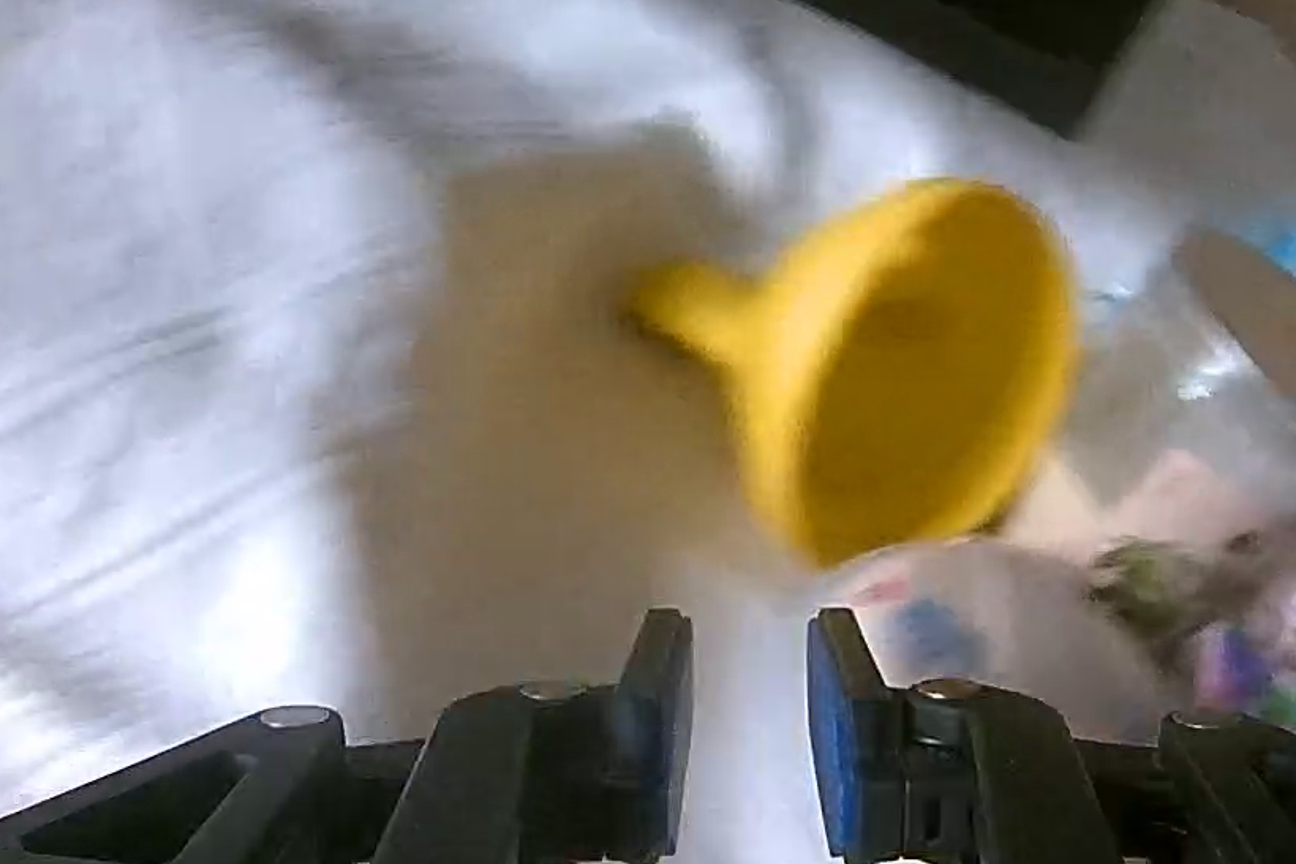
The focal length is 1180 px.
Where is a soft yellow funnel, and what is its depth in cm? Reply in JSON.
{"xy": [895, 367], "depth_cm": 26.8}
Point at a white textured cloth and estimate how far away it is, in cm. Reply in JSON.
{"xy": [70, 210], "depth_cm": 20.3}
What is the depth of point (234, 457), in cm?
19.1
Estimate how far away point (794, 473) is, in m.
0.24
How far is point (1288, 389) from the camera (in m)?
0.26
